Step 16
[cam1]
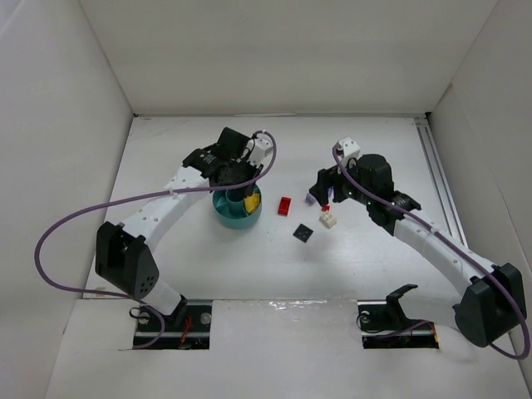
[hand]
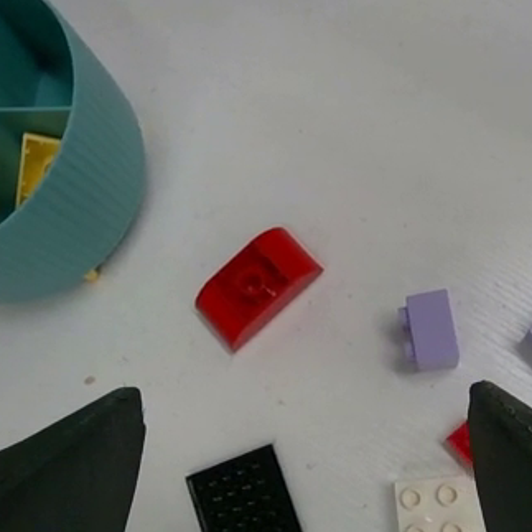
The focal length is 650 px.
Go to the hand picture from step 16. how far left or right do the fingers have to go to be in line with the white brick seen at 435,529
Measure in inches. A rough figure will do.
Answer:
right 2
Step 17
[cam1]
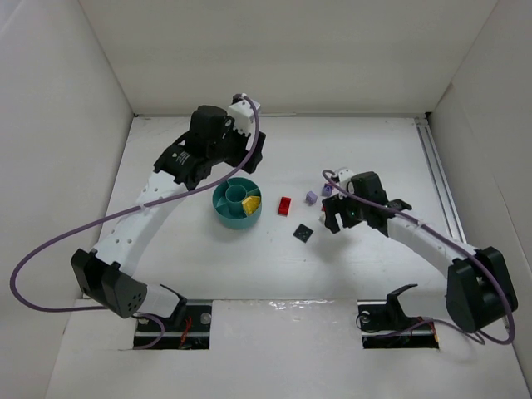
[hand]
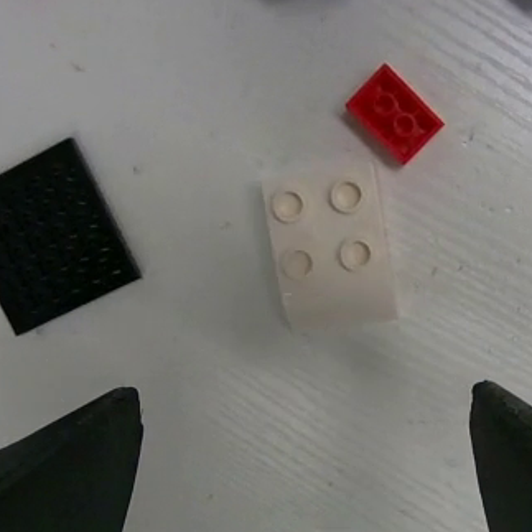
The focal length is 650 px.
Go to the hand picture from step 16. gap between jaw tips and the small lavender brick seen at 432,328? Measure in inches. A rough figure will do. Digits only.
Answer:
6
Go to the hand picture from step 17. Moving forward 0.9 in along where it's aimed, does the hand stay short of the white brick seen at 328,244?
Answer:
yes
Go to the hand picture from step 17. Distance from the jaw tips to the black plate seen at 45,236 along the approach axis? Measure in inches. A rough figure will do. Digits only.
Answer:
3
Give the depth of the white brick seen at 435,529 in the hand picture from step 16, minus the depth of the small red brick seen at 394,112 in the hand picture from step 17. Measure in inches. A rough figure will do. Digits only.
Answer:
4
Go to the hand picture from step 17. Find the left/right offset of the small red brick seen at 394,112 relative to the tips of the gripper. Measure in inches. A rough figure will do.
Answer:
right 1
